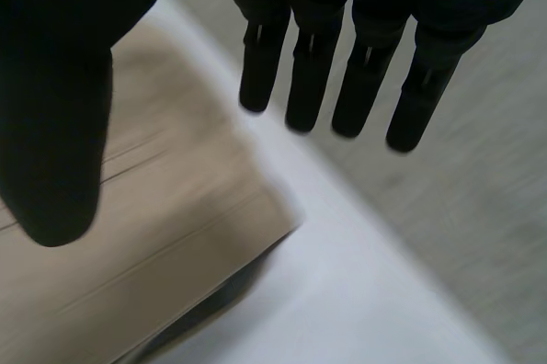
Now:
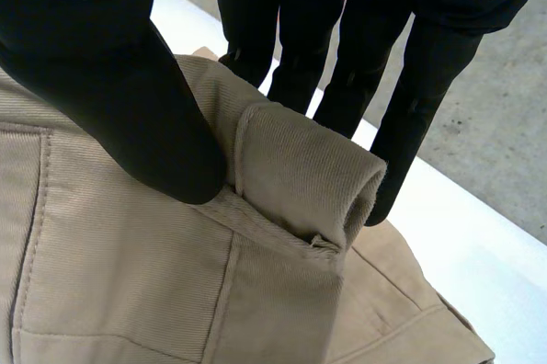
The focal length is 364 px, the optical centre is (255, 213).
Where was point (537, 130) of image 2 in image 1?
[445, 209]
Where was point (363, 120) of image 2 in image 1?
[304, 164]
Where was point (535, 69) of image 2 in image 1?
[451, 157]
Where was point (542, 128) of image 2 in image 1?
[449, 209]
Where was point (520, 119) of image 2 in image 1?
[434, 196]
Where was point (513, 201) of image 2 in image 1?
[417, 266]
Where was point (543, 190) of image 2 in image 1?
[441, 262]
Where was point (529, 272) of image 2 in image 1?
[415, 335]
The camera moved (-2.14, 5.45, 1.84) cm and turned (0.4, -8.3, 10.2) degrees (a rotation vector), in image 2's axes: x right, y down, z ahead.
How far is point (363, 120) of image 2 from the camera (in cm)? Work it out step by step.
Match in image 1: (304, 164)
Lens distortion: small
Corrected for the turn = (304, 164) rotated by (-0.4, 8.3, -10.2) degrees = (349, 152)
Shift in y = 152 − 120 = 32 px
Pixels from centre = 152 − 213 = -61 px
Depth = (focal length × move down − pixels from centre × move ahead) ÷ shift = (364 × 5.45 − (-61) × 1.84) ÷ 32 = (1983.8 − (-112.24)) ÷ 32 = 2096.04 ÷ 32 = 65.5 cm
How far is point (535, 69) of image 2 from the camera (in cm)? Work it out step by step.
Match in image 1: (451, 157)
Lens distortion: small
Corrected for the turn = (451, 157) rotated by (-0.4, 8.3, -10.2) degrees = (510, 113)
Shift in y = 113 − 69 = 44 px
Pixels from centre = 113 − 213 = -100 px
Depth = (focal length × move down − pixels from centre × move ahead) ÷ shift = (364 × 5.45 − (-100) × 1.84) ÷ 44 = (1983.8 − (-184)) ÷ 44 = 2167.8 ÷ 44 = 49.3 cm
